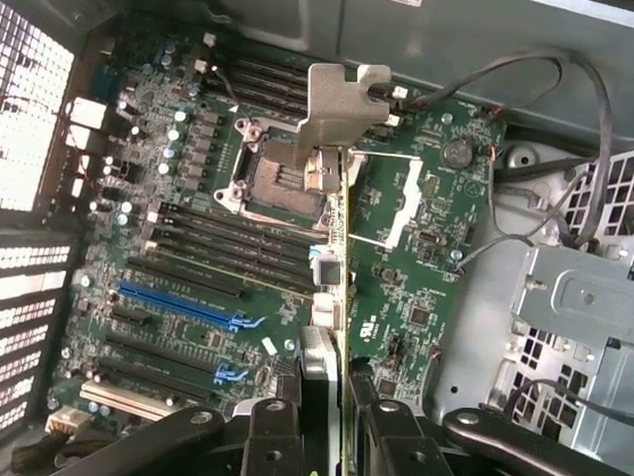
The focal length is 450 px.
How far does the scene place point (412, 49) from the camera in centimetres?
28.7

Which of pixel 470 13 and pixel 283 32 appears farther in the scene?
pixel 283 32

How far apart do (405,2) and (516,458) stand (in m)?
0.223

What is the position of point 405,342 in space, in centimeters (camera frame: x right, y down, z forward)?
(6.6, 7.8, 33.7)

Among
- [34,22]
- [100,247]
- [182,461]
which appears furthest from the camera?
[100,247]

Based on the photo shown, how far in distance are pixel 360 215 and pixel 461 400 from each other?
0.537ft

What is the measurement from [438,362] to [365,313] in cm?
6.1

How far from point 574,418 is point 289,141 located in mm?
257

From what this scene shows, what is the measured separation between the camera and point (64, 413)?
0.323m

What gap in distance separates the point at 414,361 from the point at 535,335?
9.0 centimetres

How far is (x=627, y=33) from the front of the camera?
0.206 metres

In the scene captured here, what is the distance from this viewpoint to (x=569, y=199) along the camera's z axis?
1.133ft

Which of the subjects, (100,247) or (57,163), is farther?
(100,247)

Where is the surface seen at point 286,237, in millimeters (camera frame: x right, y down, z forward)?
(-23, 0, 335)

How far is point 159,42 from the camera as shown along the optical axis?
0.337m

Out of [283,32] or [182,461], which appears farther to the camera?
[283,32]

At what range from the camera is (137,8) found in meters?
0.333

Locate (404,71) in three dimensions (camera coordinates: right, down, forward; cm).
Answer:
(6.2, -11.9, 32.2)

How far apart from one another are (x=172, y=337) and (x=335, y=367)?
0.770 feet

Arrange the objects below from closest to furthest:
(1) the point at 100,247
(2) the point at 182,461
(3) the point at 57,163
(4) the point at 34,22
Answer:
(2) the point at 182,461 < (4) the point at 34,22 < (3) the point at 57,163 < (1) the point at 100,247

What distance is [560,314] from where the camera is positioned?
0.848ft

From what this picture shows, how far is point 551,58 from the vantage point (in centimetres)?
24.1

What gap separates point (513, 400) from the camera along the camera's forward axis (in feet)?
1.014
